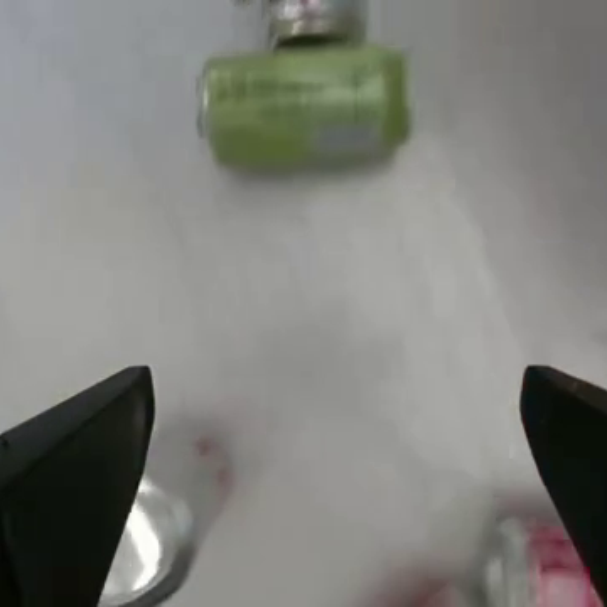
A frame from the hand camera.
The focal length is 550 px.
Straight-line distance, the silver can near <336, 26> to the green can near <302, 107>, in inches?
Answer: 2.1 inches
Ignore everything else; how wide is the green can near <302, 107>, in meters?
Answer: 0.064 meters
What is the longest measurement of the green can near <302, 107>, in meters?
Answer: 0.118 meters
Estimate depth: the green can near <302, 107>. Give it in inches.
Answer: 12.1 inches
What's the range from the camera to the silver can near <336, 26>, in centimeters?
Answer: 31.3 centimeters
